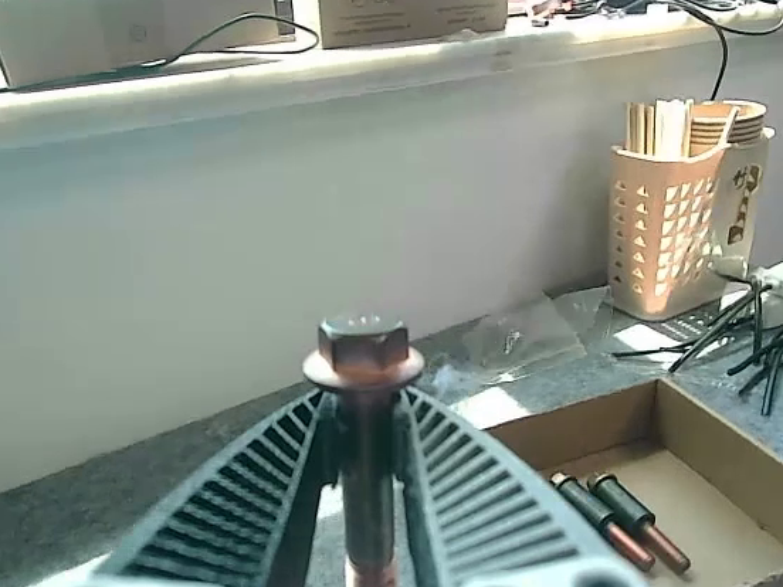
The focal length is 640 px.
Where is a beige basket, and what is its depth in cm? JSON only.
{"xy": [681, 213], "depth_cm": 61.4}
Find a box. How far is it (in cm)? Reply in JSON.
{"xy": [60, 34], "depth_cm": 42.6}
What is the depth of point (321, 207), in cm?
54.6
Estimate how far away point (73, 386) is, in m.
0.485
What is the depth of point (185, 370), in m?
0.526
